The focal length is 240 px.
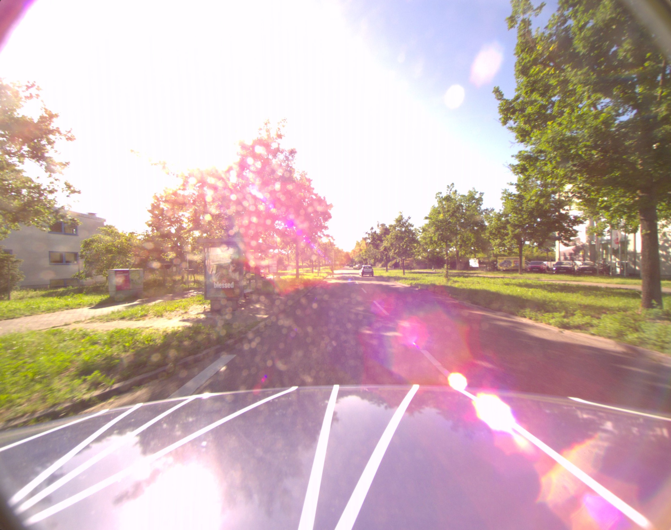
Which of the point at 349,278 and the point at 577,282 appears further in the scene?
the point at 349,278

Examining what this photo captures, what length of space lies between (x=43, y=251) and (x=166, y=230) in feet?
29.1

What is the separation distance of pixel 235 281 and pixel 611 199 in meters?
12.3

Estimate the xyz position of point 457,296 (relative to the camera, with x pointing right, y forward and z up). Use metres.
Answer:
(5.80, 11.30, -1.38)

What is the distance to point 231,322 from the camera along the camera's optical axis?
23.2 feet

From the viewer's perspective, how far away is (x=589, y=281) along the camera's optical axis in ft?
52.5

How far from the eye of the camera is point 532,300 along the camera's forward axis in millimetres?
9763

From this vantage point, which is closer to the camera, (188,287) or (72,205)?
(72,205)

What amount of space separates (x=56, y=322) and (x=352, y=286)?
14877 mm

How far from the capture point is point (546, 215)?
20792mm

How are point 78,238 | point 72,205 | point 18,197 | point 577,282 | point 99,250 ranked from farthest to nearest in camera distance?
1. point 78,238
2. point 99,250
3. point 577,282
4. point 72,205
5. point 18,197

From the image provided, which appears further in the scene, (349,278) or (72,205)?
(349,278)

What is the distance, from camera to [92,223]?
23.5 meters

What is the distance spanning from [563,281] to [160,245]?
106 feet

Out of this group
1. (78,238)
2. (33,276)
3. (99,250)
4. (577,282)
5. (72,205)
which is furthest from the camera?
(78,238)

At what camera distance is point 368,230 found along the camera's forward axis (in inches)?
1666

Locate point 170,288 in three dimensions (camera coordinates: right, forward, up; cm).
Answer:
(-1146, 1619, -141)

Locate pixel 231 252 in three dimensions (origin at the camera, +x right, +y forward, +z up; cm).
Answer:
(-355, 793, 51)

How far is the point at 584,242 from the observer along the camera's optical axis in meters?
26.9

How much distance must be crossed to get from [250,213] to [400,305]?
9.53 meters

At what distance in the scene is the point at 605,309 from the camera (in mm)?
7783

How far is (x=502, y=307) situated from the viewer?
860 cm

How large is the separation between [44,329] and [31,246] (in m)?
22.1
